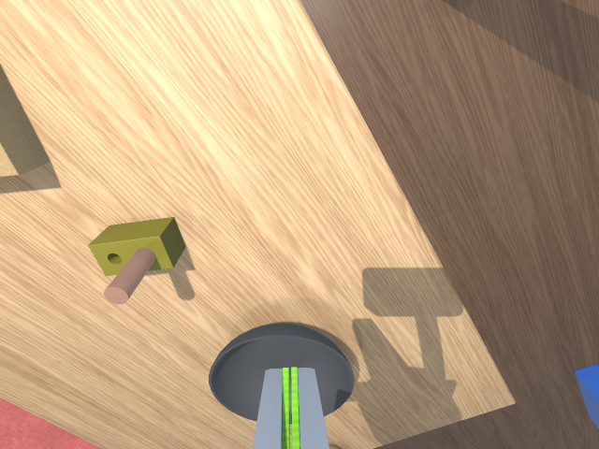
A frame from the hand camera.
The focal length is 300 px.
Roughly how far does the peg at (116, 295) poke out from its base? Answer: about 0.050 m
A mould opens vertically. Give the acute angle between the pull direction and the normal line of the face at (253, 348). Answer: about 5 degrees
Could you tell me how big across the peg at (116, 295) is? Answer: about 0.017 m
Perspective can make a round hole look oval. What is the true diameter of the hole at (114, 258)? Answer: about 0.012 m
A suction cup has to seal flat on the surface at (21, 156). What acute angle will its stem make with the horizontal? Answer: about 0 degrees
